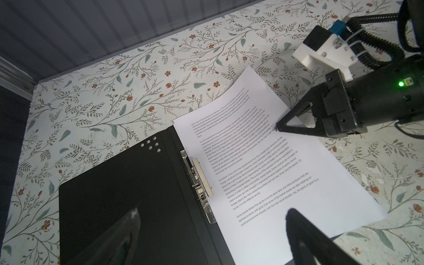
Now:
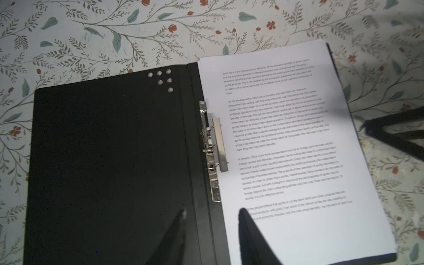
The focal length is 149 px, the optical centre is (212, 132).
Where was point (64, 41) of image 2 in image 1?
[76, 143]
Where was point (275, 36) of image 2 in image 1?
[221, 90]
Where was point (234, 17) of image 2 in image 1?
[191, 87]
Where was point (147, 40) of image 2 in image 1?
[135, 122]
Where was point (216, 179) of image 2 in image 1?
[207, 204]
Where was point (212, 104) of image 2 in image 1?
[189, 149]
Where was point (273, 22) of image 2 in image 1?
[217, 82]
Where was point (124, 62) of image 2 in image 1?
[122, 143]
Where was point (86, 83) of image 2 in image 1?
[96, 167]
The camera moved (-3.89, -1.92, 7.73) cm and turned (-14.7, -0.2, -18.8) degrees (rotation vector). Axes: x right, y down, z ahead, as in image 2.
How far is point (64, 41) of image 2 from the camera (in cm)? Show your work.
In image 1: (76, 143)
Lens distortion: small, but non-square pixels can throw off triangulation
Depth ≈ 25.9 cm
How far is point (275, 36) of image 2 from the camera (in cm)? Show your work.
In image 1: (221, 90)
Lens distortion: small, but non-square pixels can throw off triangulation
Depth ≈ 25.5 cm
